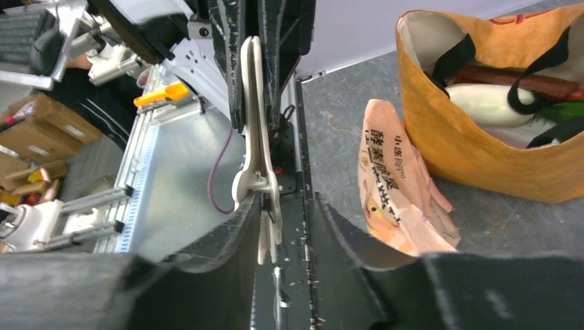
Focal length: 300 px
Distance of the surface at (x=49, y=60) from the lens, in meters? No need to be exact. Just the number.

0.60

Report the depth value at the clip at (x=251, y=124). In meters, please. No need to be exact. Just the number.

0.14

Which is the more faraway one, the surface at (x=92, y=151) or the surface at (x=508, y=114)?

surface at (x=92, y=151)

